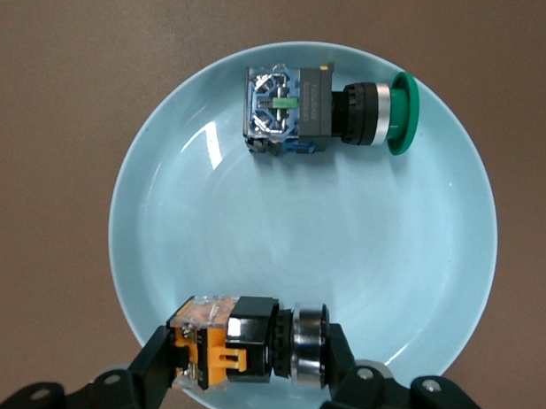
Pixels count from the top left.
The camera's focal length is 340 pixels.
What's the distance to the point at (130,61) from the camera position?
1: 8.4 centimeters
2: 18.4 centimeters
2
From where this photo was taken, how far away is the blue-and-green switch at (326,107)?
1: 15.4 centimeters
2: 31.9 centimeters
1
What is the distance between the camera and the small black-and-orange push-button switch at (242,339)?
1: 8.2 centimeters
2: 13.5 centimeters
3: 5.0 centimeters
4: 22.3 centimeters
2
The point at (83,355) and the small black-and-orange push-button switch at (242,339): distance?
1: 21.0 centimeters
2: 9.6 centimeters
2
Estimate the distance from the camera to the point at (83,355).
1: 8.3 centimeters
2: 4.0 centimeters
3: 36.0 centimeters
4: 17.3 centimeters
4
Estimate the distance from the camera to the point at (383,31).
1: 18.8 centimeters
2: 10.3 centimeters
1
